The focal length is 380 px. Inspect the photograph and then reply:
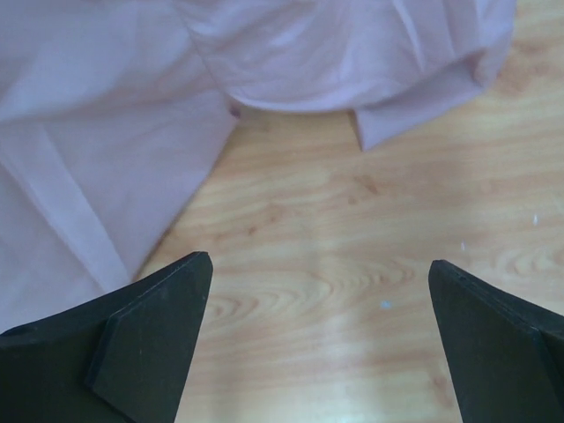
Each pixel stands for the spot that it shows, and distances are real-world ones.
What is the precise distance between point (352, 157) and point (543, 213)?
0.171m

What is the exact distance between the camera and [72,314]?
3.60 inches

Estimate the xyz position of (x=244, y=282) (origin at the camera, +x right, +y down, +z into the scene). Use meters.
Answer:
(-0.033, 0.065, 0.350)

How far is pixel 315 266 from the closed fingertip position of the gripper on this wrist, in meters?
0.192

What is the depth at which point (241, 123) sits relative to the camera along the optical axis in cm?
38.3

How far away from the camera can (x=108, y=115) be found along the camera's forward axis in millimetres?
258

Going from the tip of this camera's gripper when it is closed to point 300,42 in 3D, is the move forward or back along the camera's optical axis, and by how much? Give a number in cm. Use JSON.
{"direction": "forward", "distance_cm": 7.8}

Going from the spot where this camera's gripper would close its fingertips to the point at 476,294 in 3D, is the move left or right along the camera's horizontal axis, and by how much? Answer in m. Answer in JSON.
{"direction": "right", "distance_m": 0.039}

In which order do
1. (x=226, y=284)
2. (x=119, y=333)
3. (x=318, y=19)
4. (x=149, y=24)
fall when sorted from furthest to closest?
(x=226, y=284) → (x=318, y=19) → (x=149, y=24) → (x=119, y=333)

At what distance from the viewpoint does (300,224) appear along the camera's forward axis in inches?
13.75

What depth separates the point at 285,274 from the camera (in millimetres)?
343

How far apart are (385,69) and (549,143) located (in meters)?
0.165

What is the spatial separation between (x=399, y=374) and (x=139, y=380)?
0.262 m

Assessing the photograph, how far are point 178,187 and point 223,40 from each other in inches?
6.71

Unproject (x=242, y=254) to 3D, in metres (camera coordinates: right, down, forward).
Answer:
(-0.035, 0.040, 0.356)

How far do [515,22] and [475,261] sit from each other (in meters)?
0.232

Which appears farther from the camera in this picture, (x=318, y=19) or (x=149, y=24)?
(x=318, y=19)

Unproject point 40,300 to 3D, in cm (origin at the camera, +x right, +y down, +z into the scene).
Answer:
(-18.5, 6.9, 31.0)

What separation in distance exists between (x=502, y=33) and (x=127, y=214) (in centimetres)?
31.4

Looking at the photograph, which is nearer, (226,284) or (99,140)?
(99,140)

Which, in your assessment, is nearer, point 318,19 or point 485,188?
point 318,19

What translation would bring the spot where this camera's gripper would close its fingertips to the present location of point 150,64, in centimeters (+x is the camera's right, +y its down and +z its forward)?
(-8.5, -10.0, 6.7)

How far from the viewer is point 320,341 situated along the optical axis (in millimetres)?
324

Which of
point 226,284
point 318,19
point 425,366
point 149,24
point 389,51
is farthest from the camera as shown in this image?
point 226,284

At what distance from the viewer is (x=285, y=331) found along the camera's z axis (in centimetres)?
33.3

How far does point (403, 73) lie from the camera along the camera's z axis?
0.284 meters

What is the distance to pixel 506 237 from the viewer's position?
304 mm
